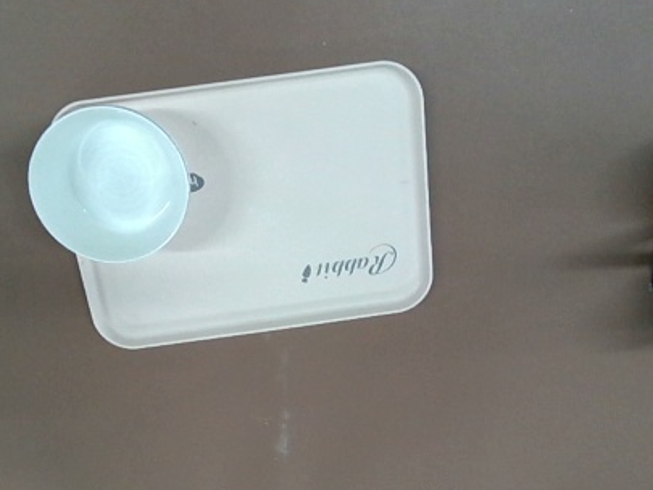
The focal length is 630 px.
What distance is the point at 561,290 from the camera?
59.8 cm

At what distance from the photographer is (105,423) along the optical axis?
581 mm

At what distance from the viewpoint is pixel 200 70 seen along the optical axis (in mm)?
501

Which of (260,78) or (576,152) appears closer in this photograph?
(260,78)

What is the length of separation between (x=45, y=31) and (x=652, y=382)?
645 mm

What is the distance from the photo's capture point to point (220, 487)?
0.616 metres

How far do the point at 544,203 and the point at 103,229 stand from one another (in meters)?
0.382

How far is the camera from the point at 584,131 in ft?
1.822

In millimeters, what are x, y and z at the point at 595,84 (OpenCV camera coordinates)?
(226, -135, 544)

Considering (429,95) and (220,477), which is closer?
(429,95)

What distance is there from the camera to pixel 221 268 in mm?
550

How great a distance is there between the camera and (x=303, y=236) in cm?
55.1

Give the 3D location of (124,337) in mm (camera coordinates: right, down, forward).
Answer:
(-184, 85, 557)

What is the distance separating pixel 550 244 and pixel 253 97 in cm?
29.8

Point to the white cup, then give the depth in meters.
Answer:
(110,182), 0.500 meters

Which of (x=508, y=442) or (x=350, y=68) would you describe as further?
(x=508, y=442)

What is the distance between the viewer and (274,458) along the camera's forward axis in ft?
2.014

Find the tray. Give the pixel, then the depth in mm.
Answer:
(315, 199), 542 mm

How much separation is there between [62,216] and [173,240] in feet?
0.319
